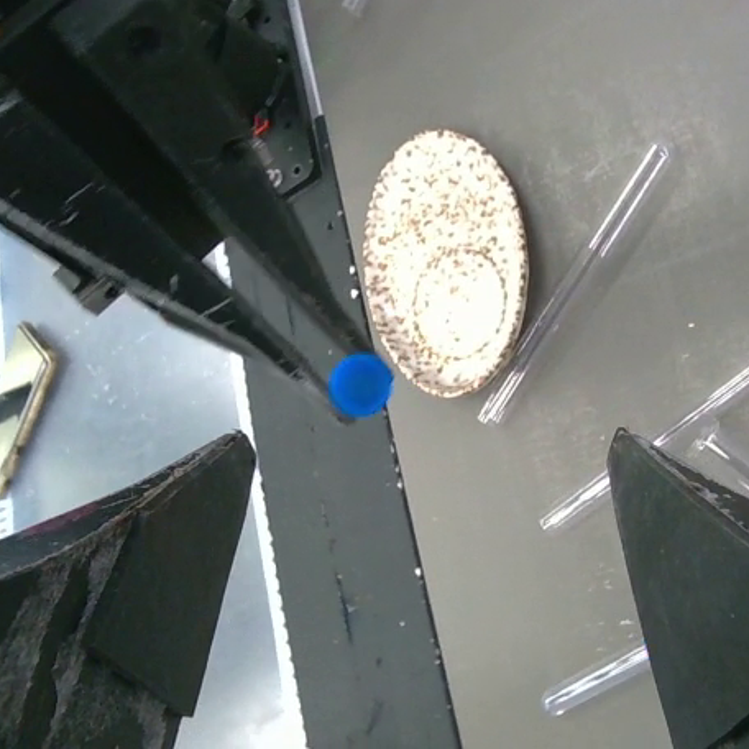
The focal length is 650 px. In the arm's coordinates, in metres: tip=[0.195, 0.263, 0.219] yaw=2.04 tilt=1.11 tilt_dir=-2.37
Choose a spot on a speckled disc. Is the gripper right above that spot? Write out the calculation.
Speckled disc: pixel (444, 243)
Going straight down, the gripper lands at: (640, 454)
Offset right in the image ≈ -0.113 m
Offset up in the image ≈ 0.129 m
Image right, in the arm's axes = (cos(yaw), sin(yaw)) = (cos(2.04), sin(2.04)) = (-0.452, 0.892)
Image up, in the arm's axes = (-sin(yaw), cos(yaw)) = (-0.892, -0.452)
Move = offset right × image right + offset up × image up = -0.113 × (-0.452, 0.892) + 0.129 × (-0.892, -0.452) = (-0.064, -0.159) m
New position = tip + move = (0.195, 0.263) + (-0.064, -0.159) = (0.131, 0.104) m
Distance to move = √((-0.064)² + (-0.159)²) = 0.171 m
Lined up (within 0.02 m)? 0.171 ≥ 0.02, so no
